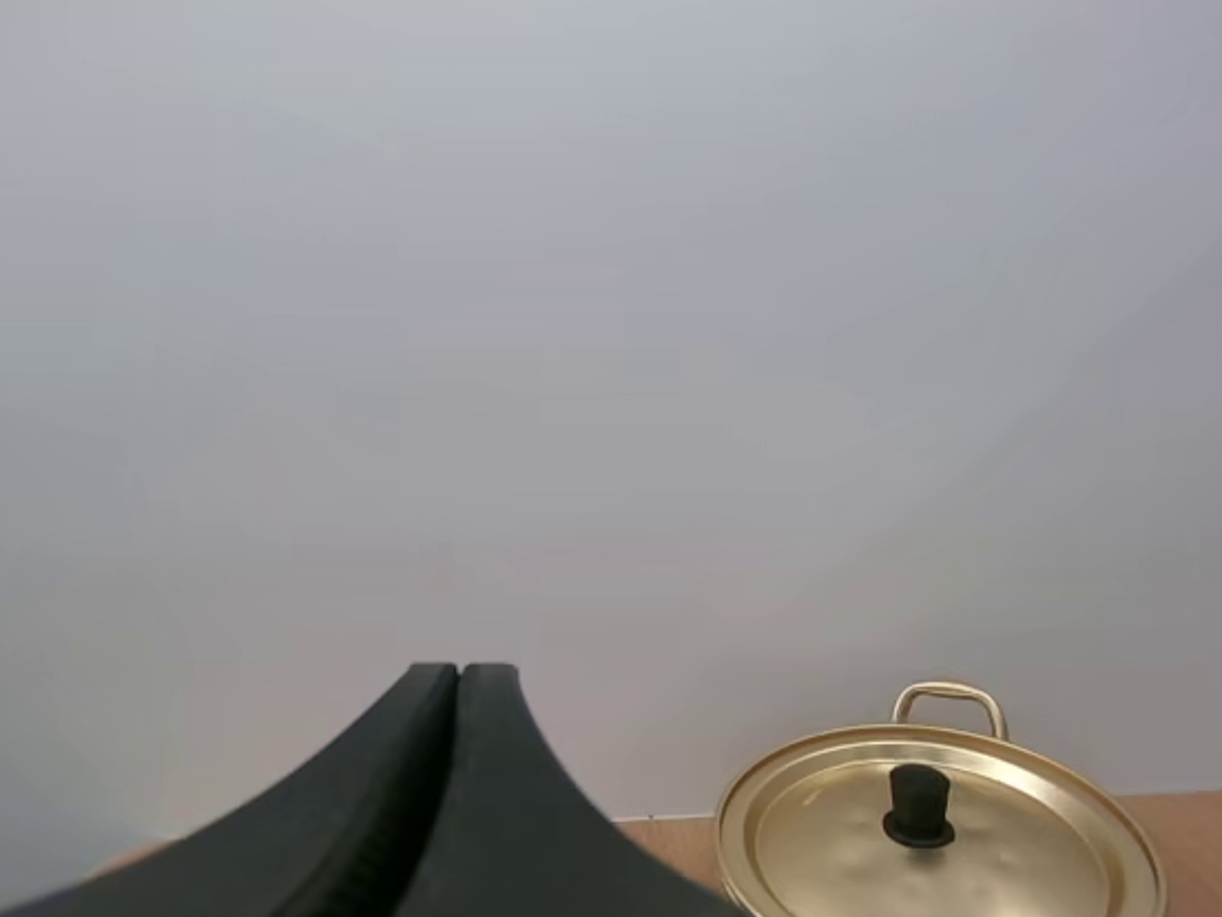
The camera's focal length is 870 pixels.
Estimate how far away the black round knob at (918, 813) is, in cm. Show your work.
True size ≈ 3.2 cm
Edge pixels: (918, 765), (918, 847)
Size in the image = 847 - 765 = 82 px
Distance = focal length × true size / size in the image = 870 × 3.2 / 82 = 34.0 cm
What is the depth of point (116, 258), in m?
0.429
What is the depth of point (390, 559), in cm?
47.4
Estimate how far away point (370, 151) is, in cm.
40.9
